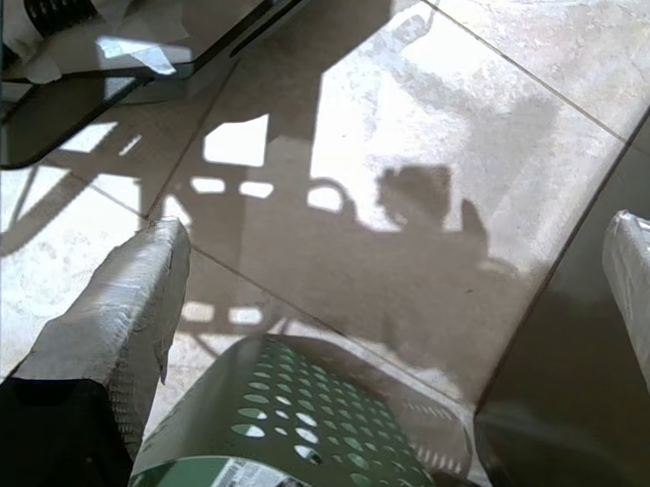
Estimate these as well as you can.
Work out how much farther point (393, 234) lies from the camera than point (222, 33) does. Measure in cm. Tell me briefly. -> Depth-wise, point (393, 234) exceeds point (222, 33) by 27.1 cm.
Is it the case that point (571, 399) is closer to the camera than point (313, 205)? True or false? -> true
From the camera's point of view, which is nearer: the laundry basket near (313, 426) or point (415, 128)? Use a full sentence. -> Out of the laundry basket near (313, 426) and point (415, 128), closest to the camera is the laundry basket near (313, 426).
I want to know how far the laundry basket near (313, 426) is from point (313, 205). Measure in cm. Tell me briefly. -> Straight-line distance, the laundry basket near (313, 426) to point (313, 205): 27.5 cm.
